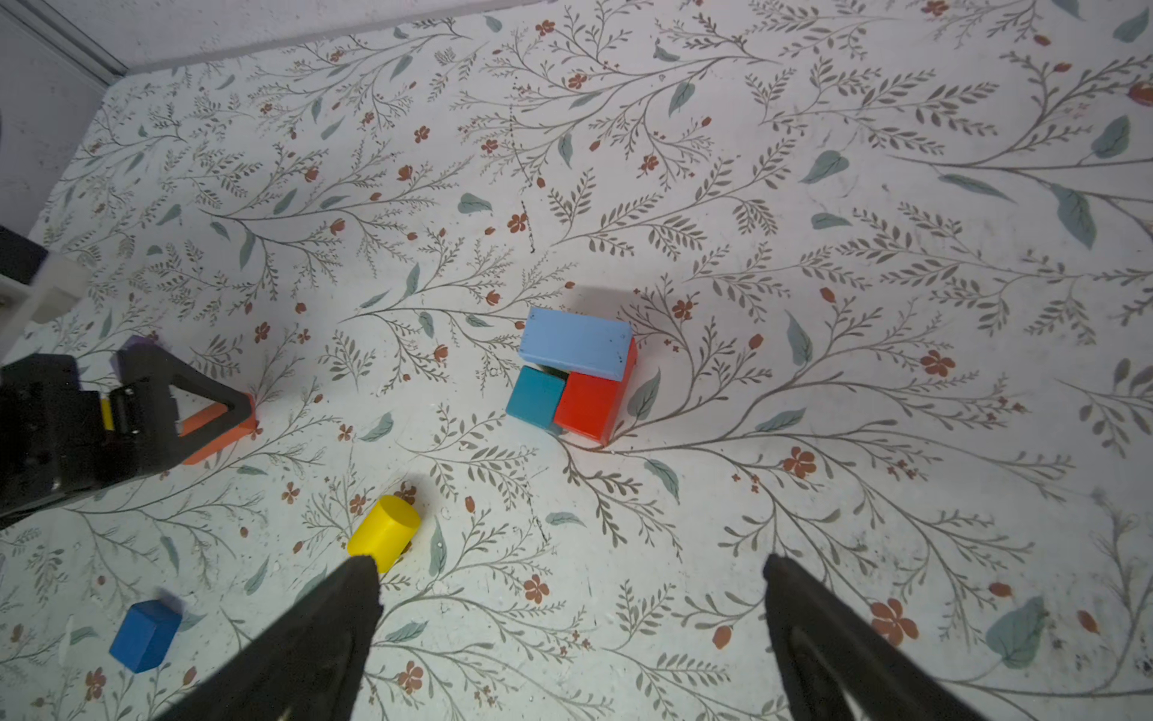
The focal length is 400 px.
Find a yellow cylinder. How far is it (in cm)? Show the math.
Position in the image: (386, 532)
Opposite edges: (365, 519), (405, 547)
Size in pixels = sqrt((405 - 365)^2 + (547 - 519)^2) = 49 px
Real size ≈ 2.8 cm
Distance = focal length * real size / size in pixels = 400 * 2.8 / 49 = 22.9 cm
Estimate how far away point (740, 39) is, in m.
0.317
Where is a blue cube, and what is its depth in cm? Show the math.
Position in the image: (150, 624)
Opposite edges: (122, 624), (169, 647)
Size in pixels = sqrt((169 - 122)^2 + (647 - 624)^2) = 52 px
Real size ≈ 3.4 cm
Distance = focal length * real size / size in pixels = 400 * 3.4 / 52 = 26.2 cm
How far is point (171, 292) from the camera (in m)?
0.383
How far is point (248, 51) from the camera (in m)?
0.489
